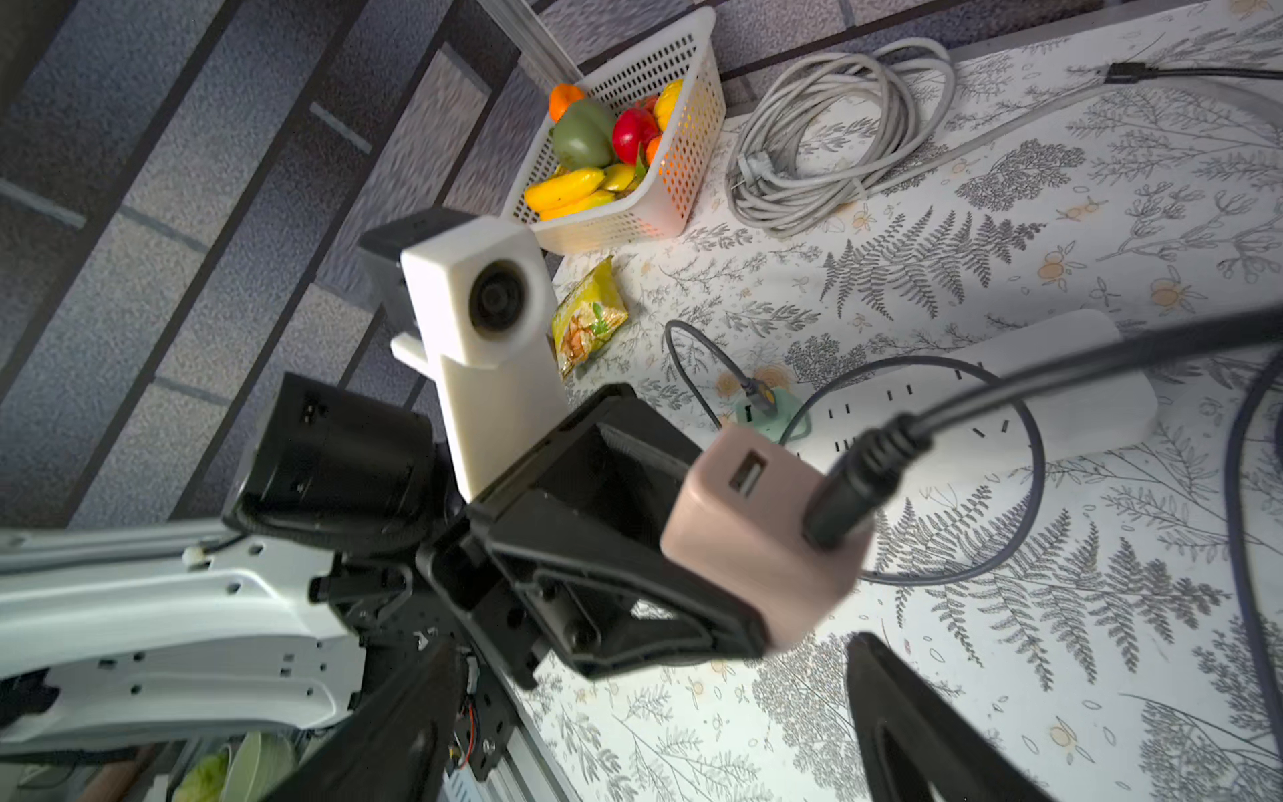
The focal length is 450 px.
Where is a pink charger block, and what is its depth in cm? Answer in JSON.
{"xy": [732, 532], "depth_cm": 9.6}
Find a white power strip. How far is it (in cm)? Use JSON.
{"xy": [1098, 416], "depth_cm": 24.8}
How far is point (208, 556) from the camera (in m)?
0.232
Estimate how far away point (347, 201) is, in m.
0.604
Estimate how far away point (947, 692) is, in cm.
26.9
